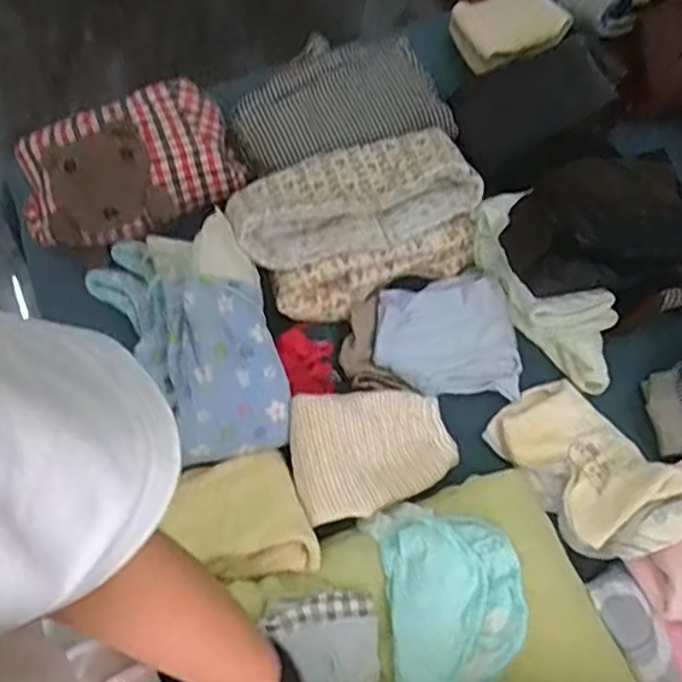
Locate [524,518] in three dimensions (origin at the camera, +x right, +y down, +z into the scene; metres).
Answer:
(0.196, 0.189, 0.773)

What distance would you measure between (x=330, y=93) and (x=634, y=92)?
434 millimetres

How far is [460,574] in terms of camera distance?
0.73 metres

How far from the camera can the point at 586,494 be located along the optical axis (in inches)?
32.85

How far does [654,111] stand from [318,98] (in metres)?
0.48

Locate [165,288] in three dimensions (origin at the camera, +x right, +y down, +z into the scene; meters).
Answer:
(-0.213, -0.064, 0.881)

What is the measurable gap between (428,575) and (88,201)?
61.5cm

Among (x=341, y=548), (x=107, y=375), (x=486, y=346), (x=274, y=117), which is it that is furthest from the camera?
(x=274, y=117)

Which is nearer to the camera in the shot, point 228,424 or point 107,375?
point 107,375

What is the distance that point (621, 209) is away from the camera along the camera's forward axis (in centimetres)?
87.0

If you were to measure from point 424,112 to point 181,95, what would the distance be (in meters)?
0.34

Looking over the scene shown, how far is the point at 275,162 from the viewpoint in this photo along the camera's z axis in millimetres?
1000

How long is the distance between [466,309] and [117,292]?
439 mm

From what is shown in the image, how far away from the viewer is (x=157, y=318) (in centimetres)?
88.0

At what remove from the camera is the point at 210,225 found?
0.85m

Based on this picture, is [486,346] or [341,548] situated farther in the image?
[486,346]

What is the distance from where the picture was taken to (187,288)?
84.5cm

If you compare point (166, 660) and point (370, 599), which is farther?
point (370, 599)

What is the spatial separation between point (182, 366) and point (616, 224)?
54.0 centimetres

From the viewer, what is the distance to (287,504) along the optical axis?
77.1 cm

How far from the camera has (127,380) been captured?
290mm

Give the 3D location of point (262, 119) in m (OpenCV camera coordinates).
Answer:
(-0.111, -0.312, 1.023)

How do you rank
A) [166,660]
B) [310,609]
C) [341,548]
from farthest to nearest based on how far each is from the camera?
[341,548]
[310,609]
[166,660]
